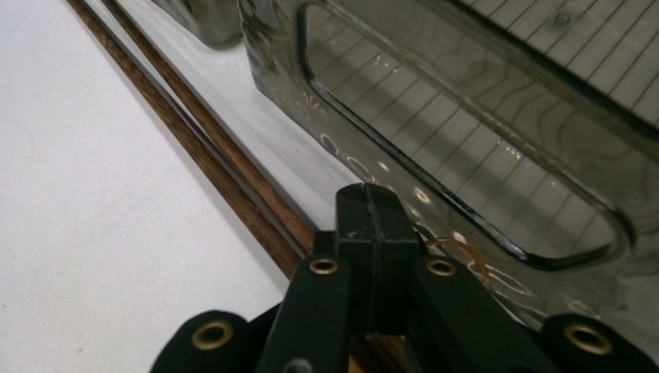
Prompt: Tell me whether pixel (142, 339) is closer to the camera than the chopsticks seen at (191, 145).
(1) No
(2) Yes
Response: 2

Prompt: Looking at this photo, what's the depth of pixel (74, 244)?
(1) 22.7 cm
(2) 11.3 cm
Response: 2

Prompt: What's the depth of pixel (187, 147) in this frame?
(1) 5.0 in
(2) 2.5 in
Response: 1

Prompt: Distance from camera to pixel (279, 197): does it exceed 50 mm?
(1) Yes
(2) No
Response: 1

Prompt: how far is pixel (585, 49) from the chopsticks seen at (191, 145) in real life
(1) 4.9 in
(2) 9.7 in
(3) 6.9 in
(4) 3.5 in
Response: 3

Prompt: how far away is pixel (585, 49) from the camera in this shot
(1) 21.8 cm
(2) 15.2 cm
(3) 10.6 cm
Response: 2

